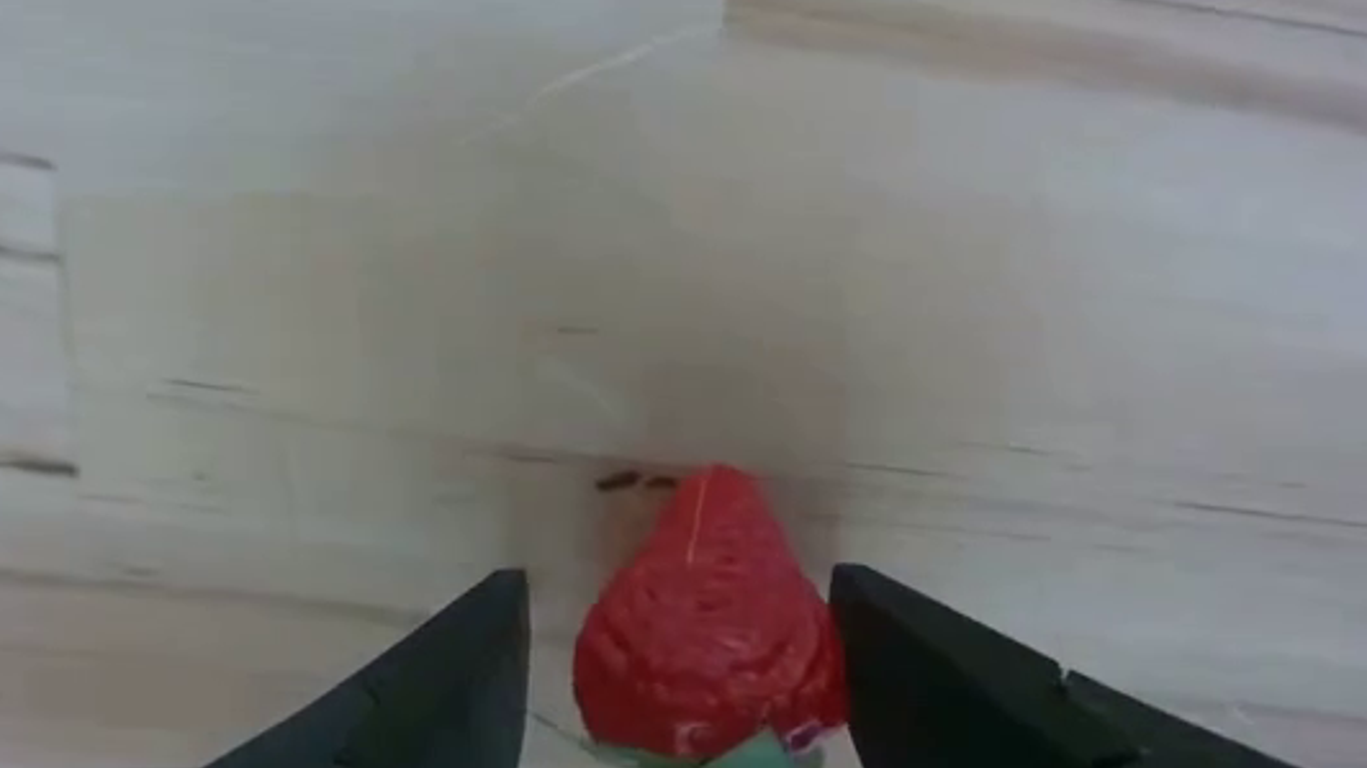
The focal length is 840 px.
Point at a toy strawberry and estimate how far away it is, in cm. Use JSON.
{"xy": [710, 656], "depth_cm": 8.8}
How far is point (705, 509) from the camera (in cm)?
9.8
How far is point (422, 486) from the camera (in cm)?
10.6
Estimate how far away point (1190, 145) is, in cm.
9.3
